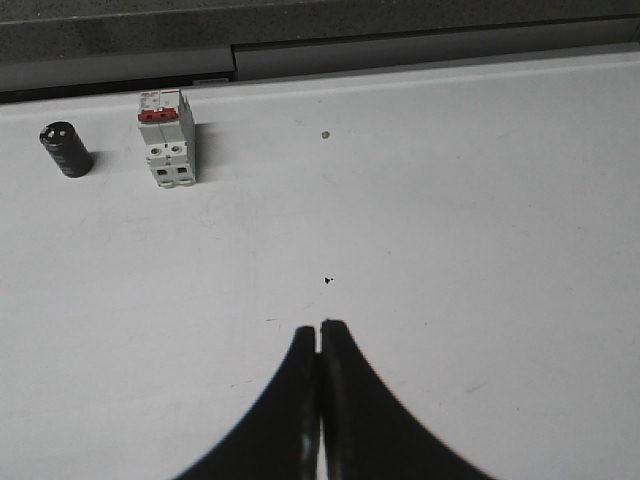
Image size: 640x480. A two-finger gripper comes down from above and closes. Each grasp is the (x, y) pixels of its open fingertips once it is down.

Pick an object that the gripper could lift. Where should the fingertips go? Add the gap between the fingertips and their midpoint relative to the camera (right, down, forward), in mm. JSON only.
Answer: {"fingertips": [[43, 169], [97, 144]], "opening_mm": 52, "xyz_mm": [-230, -68, 465]}

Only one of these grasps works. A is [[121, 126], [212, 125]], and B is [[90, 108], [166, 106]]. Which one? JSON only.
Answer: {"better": "A", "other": "slips"}

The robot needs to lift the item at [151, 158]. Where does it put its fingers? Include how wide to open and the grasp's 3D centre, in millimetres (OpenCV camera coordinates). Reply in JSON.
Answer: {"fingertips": [[133, 135], [198, 129]], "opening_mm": 58, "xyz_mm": [-136, -87, 446]}

